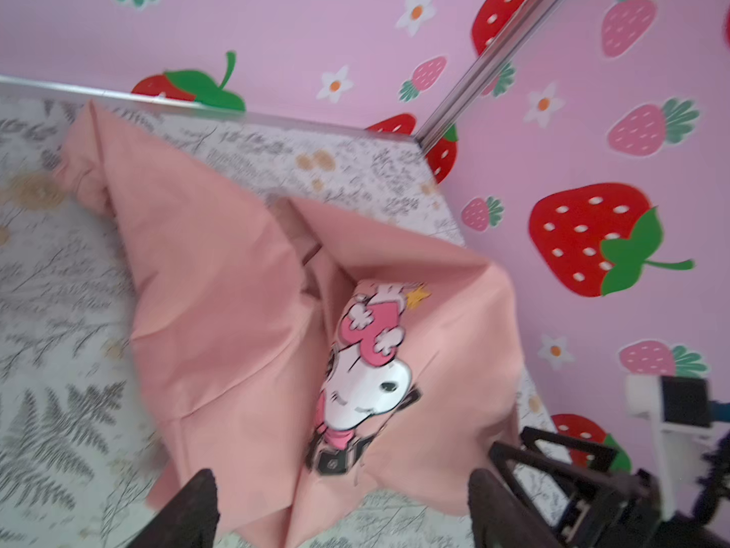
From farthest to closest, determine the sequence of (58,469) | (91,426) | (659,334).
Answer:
(659,334) > (91,426) > (58,469)

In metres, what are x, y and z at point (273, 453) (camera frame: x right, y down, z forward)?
(-0.074, 0.136, 0.263)

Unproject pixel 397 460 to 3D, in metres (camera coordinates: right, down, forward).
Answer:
(0.030, 0.166, 0.316)

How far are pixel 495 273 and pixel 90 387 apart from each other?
34.8 centimetres

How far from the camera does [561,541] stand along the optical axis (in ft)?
0.748

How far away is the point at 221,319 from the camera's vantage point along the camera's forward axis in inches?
11.80

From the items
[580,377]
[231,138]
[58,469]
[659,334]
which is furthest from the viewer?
[580,377]

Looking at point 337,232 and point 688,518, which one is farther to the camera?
point 337,232

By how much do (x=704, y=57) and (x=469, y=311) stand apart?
1.565ft

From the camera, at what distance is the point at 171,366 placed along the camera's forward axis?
26.4cm

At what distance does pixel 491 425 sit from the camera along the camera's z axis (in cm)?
29.9

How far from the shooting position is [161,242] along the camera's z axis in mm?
317

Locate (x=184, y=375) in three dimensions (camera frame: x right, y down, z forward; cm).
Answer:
(-14.1, 7.4, 25.3)

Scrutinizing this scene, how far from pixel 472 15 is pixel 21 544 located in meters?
0.772

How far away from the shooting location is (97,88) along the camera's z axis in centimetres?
40.2

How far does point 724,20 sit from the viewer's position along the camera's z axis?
0.451 metres

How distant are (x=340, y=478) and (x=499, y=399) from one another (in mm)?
147

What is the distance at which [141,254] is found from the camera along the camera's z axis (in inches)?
12.10

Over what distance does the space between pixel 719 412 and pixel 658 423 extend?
44mm

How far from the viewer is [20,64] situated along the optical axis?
1.149 ft

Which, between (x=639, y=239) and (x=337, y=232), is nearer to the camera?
(x=337, y=232)

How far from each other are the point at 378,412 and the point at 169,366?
0.173m
